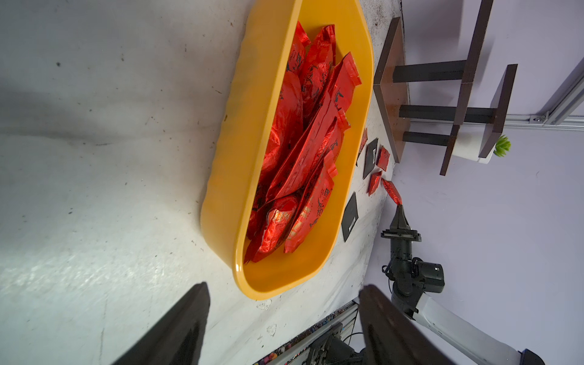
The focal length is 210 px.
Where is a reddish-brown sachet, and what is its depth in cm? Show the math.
Pixel: (321, 184)
Edges: (293, 251), (332, 155)
Span in pixels = √((332 − 293)² + (251 − 155)²) = 104 px
Physical span ≈ 10.9 cm
Distance from the camera = focal length × physical span / span in pixels = 210 × 10.9 / 104 = 22.0 cm
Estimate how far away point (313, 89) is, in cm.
19.7
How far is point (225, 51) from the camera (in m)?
0.16
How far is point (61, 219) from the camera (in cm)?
10.8
